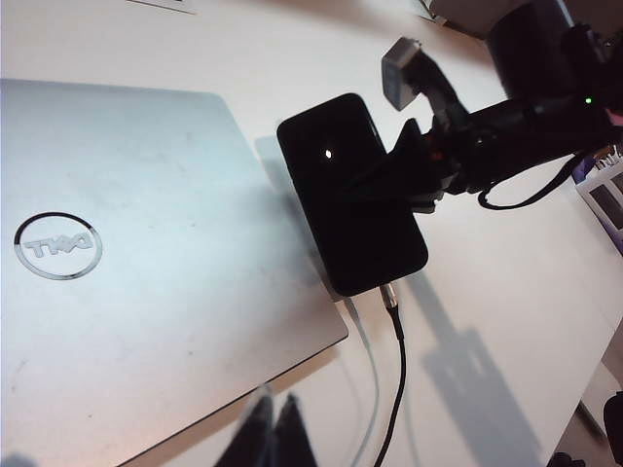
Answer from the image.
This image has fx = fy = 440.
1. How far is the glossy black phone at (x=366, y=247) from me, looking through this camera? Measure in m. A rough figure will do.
0.34
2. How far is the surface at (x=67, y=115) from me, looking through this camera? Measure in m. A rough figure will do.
0.28
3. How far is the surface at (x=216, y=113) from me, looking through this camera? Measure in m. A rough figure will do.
0.36
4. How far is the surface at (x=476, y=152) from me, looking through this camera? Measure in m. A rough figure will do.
0.32
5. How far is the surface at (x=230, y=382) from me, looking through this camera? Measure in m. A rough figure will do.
0.25
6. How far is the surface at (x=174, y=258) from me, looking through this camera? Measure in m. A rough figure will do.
0.27
